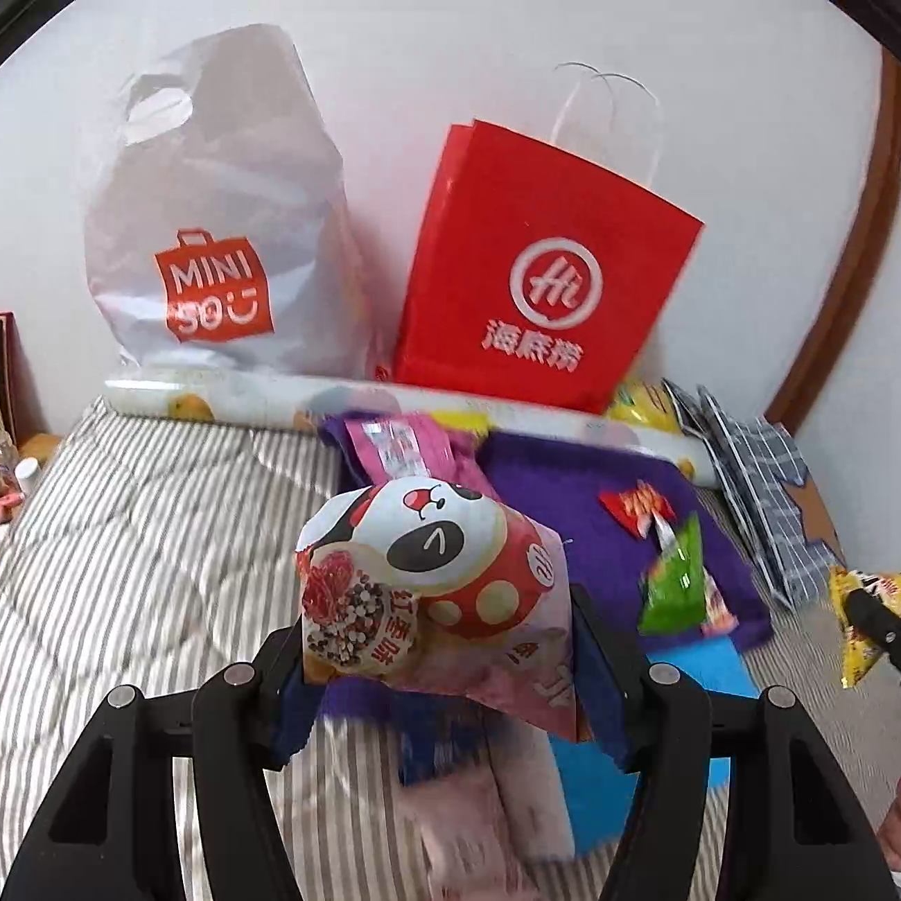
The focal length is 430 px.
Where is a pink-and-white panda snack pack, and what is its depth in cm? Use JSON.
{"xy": [436, 589], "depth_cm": 8.1}
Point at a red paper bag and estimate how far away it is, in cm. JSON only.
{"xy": [548, 264], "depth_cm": 32.2}
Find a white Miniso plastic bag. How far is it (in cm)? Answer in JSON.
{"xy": [221, 254], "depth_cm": 23.7}
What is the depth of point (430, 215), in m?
0.335
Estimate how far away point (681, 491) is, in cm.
38.3
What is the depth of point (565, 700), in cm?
8.9
